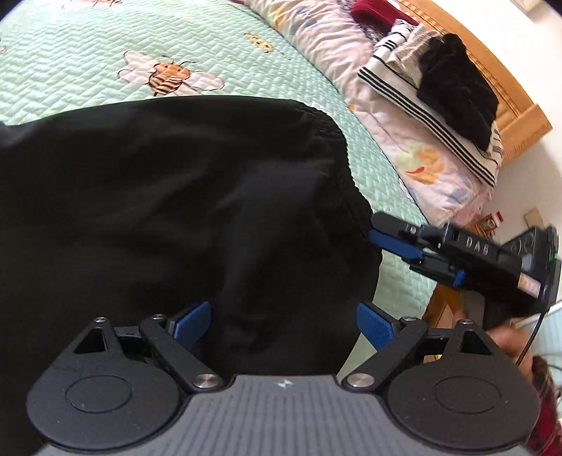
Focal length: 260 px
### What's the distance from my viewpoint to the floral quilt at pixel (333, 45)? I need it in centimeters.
47.3 cm.

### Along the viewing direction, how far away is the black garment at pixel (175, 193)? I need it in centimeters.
14.8 cm.

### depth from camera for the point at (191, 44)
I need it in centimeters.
29.4 cm.

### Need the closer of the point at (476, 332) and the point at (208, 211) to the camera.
The point at (476, 332).

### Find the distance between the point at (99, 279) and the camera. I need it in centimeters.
10.6 cm.

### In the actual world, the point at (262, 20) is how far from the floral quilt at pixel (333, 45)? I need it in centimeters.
27.7 cm.

